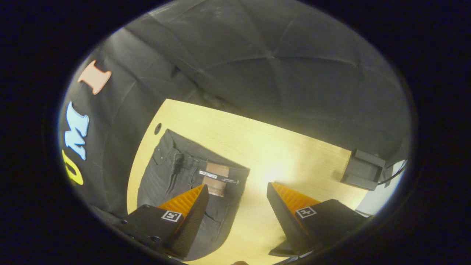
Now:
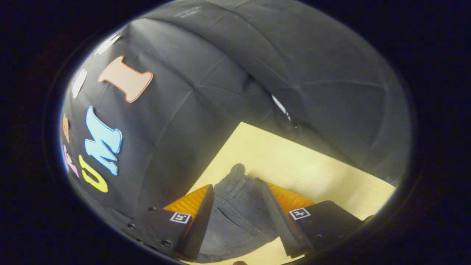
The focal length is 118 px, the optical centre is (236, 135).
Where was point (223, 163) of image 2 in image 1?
[151, 129]
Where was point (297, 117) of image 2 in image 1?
[210, 92]
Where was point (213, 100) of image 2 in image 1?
[149, 87]
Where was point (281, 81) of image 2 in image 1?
[192, 68]
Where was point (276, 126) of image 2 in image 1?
[201, 103]
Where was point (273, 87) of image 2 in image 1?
[189, 73]
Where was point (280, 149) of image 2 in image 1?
[177, 110]
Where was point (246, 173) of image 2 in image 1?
[160, 129]
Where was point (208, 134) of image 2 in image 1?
[146, 112]
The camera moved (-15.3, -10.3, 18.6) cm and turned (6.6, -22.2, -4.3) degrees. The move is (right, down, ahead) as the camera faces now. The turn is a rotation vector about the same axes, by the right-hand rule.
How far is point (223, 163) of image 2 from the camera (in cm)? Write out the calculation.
Same point in image 1: (151, 129)
Lens distortion: too large to triangulate
Depth ≈ 38.7 cm
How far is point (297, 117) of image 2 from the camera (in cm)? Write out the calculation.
Same point in image 1: (210, 92)
Lens distortion: too large to triangulate
Depth ≈ 51.0 cm
